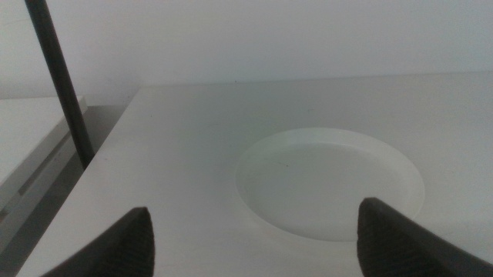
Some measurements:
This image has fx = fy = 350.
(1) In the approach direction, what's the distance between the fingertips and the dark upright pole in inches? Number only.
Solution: 11
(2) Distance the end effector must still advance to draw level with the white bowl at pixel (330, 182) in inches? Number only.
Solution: 9
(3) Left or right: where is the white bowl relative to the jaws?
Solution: right
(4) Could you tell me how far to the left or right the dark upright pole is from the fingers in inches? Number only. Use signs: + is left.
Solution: 8
